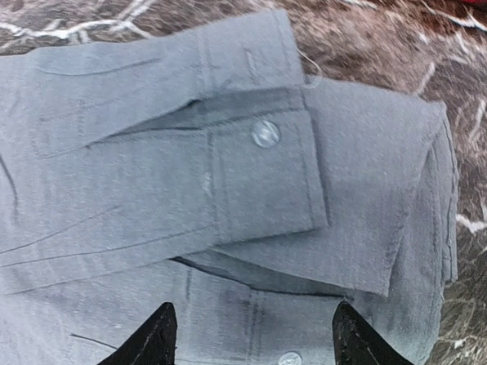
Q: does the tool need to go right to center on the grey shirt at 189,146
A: no
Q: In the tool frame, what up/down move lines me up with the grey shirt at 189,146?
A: The gripper should go 0.043 metres up.
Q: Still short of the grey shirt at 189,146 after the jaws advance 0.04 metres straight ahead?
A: yes
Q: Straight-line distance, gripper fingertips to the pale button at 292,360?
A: Something like 0.052 metres.
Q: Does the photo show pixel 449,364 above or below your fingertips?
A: Pixel 449,364 appears below the fingertips in the photo.
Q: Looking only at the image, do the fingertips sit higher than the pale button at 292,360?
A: Yes.
